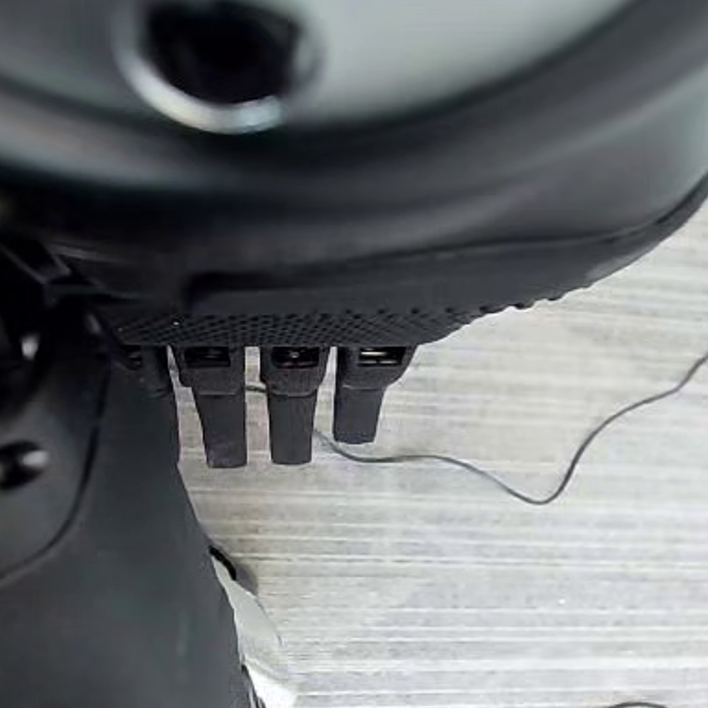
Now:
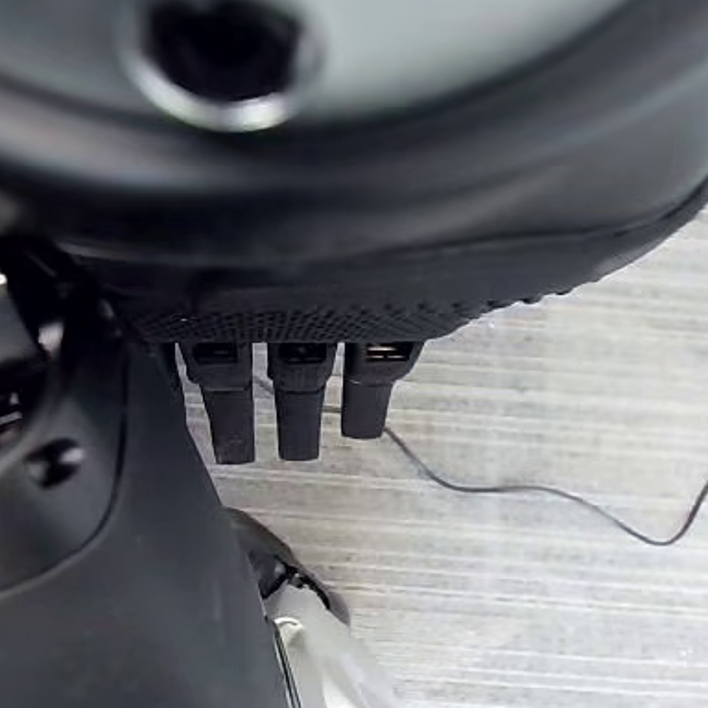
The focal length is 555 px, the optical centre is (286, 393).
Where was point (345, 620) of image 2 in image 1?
[253, 589]
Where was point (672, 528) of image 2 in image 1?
[549, 488]
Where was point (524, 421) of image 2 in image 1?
[419, 395]
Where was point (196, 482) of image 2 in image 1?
on the gripper
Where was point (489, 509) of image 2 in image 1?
[388, 478]
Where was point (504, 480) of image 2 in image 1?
[401, 450]
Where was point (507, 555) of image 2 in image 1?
[405, 520]
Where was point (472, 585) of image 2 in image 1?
[374, 549]
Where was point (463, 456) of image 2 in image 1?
hidden
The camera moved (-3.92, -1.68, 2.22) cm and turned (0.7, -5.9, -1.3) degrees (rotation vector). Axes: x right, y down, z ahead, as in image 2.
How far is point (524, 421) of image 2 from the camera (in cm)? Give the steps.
Match in image 1: (419, 395)
Lens distortion: small
Without the rotation = (419, 395) rotated by (-0.7, 5.9, 1.3) degrees = (481, 406)
Parallax in x = 481 - 524 = -43 px
Pixels from centre = 481 - 286 = 195 px
Depth = (focal length * move right - pixels from centre * move ahead) / parallax = (555 * (-3.92) - 195 * 2.22) / (-43) = (-2175.6 - 432.9) / (-43) = -2608.5 / (-43) = 60.7 cm
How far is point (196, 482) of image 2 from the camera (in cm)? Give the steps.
Match in image 1: it moves with the camera, so can't triangulate
Estimated depth ~ 7.2 cm
